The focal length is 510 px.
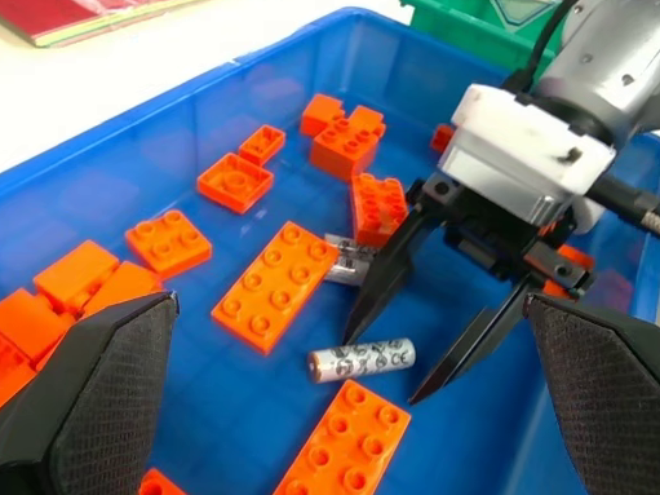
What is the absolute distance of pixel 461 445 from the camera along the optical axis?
206 millimetres

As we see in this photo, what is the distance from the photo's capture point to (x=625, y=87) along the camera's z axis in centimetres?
19.4

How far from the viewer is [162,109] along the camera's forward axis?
0.231 m

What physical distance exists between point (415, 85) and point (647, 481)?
0.331 meters

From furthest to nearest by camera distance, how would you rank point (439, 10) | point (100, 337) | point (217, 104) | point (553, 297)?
point (439, 10) > point (217, 104) > point (553, 297) > point (100, 337)

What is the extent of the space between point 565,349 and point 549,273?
11.7cm

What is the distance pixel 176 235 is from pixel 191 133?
55 millimetres

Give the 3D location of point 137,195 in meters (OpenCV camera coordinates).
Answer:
(-0.092, -0.025, 0.240)

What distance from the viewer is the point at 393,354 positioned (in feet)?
0.719

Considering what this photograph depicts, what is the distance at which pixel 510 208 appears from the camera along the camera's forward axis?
0.186m

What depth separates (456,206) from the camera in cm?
21.1

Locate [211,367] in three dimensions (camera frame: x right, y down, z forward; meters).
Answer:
(-0.050, 0.050, 0.209)

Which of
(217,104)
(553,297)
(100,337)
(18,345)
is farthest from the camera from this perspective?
(217,104)

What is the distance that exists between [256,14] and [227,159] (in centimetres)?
24.7

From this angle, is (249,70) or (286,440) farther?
(249,70)

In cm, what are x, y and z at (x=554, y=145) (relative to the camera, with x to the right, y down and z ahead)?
(7.2, -3.3, 16.8)

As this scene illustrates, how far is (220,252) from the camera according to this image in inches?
9.91

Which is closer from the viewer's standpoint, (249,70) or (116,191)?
(116,191)

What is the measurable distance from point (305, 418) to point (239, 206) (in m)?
0.117

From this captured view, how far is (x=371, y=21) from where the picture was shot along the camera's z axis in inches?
14.11

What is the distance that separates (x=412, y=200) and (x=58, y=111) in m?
0.230

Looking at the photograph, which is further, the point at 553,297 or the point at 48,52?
the point at 48,52

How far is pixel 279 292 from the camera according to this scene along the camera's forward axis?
0.730 ft
